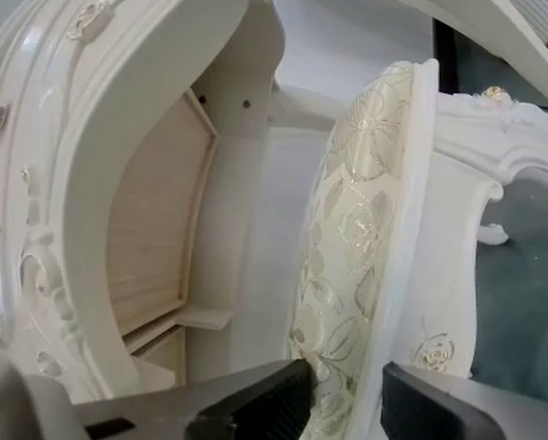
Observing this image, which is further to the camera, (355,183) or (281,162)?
(281,162)

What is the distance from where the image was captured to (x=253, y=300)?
0.412 meters

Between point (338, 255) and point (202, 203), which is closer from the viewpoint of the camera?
point (338, 255)

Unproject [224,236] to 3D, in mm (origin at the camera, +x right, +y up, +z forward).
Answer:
(-97, -30, 431)

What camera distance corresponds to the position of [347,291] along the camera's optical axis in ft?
0.286

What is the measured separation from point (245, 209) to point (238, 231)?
46mm

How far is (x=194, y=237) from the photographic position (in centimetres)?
42.3

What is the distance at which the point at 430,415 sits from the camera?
0.037m

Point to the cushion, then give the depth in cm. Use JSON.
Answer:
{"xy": [348, 256], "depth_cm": 9.1}

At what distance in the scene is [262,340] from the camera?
0.395 meters

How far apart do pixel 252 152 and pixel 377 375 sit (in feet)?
1.484

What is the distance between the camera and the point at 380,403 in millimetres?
66

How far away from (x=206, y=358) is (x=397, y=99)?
50.5 centimetres

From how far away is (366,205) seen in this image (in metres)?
0.092

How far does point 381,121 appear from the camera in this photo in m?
0.097

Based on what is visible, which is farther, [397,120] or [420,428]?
[397,120]

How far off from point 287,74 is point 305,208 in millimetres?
319

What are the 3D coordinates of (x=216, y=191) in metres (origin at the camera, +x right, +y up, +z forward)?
(-0.115, 0.057, 0.446)
